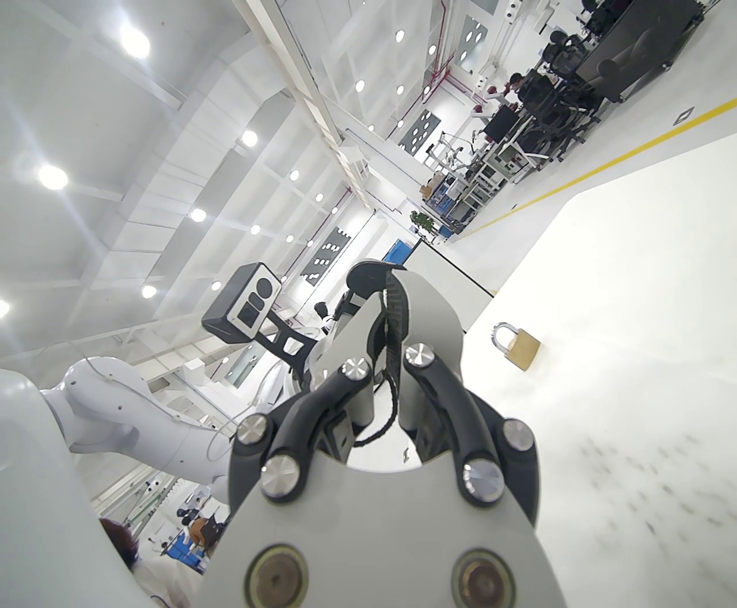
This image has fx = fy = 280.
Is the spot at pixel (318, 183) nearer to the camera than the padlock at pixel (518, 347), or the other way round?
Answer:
padlock at pixel (518, 347)
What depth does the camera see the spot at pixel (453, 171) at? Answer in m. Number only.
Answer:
5.988
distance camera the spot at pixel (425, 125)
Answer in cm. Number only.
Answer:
651.2
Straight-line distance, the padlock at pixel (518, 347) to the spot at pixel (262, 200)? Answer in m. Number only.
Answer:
5.208
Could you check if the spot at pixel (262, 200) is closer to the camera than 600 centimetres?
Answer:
yes
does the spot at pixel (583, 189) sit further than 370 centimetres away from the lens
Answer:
no
